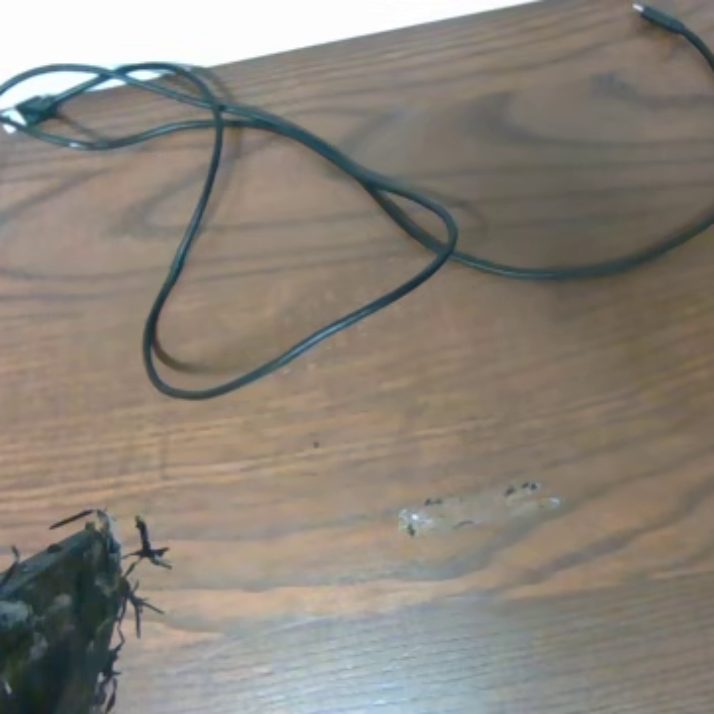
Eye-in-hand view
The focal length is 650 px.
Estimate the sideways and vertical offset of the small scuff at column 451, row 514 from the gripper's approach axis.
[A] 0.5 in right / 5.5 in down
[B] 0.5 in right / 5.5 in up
A
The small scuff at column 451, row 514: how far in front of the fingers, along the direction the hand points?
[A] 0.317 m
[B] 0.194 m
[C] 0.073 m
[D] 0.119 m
B
